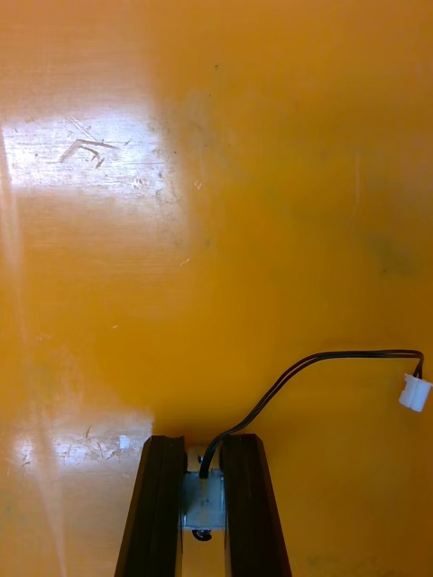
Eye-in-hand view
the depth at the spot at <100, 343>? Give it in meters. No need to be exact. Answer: 0.10 m
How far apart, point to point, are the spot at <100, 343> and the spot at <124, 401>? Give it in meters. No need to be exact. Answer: 0.02 m
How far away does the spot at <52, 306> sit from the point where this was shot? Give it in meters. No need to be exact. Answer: 0.09 m
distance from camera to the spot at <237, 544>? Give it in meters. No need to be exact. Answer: 0.07 m
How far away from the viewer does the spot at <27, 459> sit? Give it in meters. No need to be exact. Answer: 0.10 m
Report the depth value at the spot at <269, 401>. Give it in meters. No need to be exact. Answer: 0.10 m
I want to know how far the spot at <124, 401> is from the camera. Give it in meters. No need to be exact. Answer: 0.10 m
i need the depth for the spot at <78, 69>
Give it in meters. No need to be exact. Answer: 0.08 m
